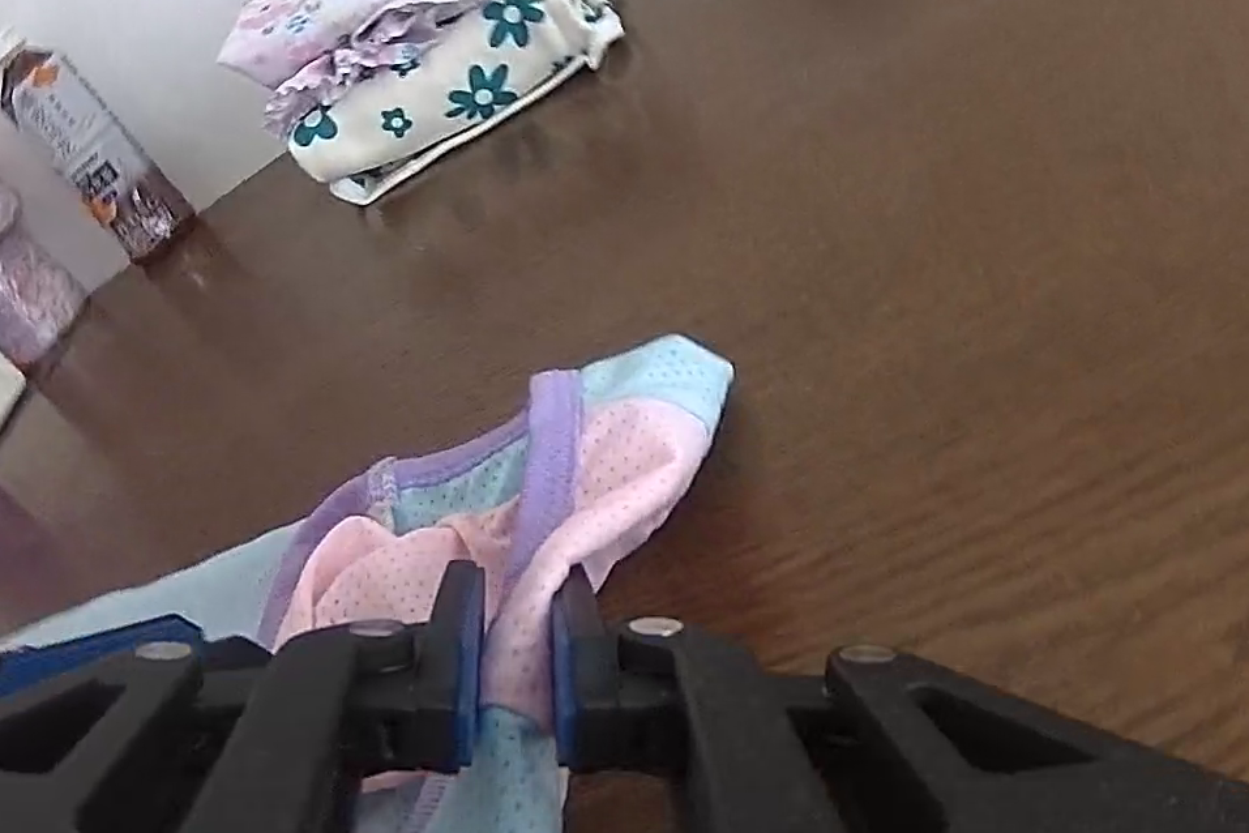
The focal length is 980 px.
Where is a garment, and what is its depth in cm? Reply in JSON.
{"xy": [556, 20], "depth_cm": 42.9}
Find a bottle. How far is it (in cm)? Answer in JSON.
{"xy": [48, 102], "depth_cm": 63.4}
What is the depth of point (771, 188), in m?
0.282
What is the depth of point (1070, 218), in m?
0.198
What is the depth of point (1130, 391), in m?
0.157
